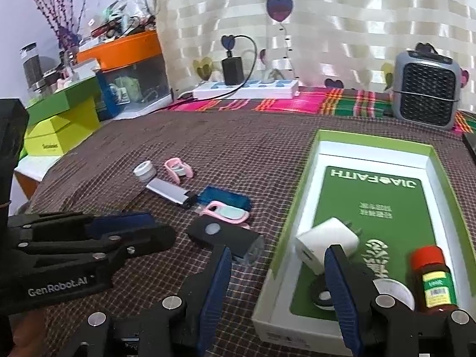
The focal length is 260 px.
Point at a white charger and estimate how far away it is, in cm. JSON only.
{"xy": [313, 243], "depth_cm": 19.0}
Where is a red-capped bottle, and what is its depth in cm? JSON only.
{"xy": [433, 275], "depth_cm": 14.1}
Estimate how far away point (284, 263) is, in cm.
18.8
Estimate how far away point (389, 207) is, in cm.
24.3
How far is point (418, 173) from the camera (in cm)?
28.6
